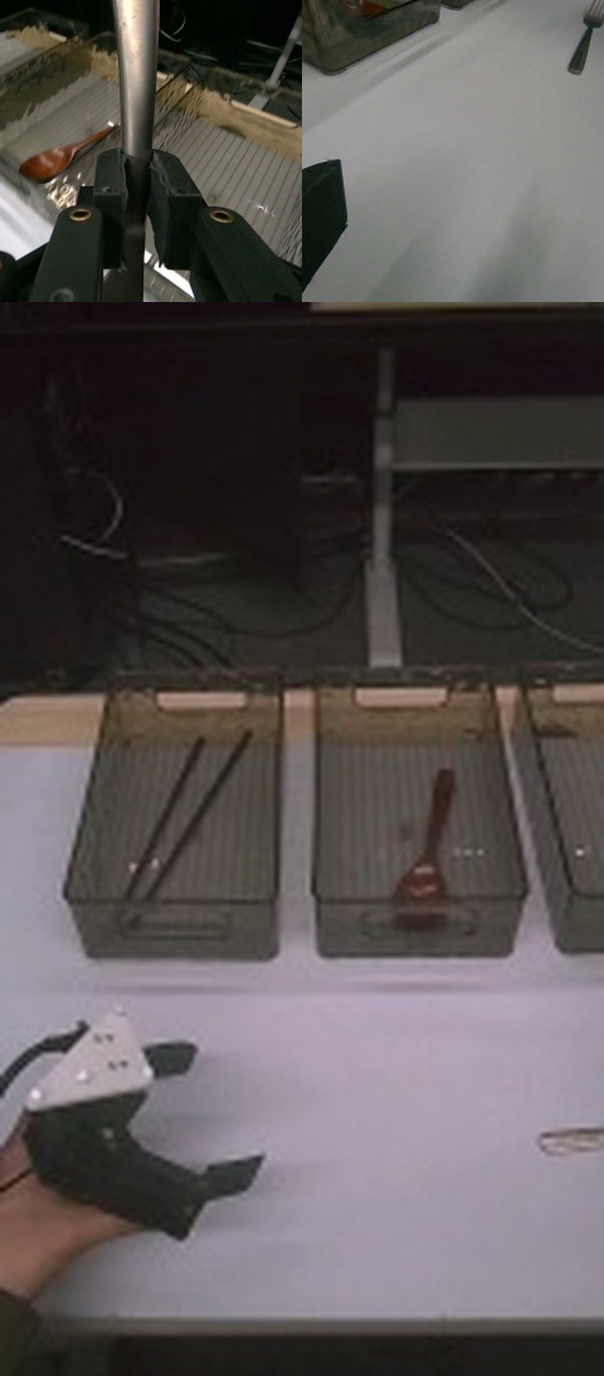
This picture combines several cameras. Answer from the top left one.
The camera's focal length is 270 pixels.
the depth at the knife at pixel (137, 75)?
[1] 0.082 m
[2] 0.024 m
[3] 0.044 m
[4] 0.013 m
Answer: [1]
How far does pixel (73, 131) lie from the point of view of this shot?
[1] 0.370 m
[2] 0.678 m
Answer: [1]
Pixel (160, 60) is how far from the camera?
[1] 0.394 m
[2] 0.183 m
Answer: [1]
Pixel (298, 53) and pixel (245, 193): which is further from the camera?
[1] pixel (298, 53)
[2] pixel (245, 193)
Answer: [1]
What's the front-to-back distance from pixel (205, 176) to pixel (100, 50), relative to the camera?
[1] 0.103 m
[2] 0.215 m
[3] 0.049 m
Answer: [1]
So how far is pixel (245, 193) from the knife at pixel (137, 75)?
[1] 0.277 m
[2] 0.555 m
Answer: [1]
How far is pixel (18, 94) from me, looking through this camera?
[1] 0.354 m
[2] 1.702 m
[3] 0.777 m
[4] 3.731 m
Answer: [1]
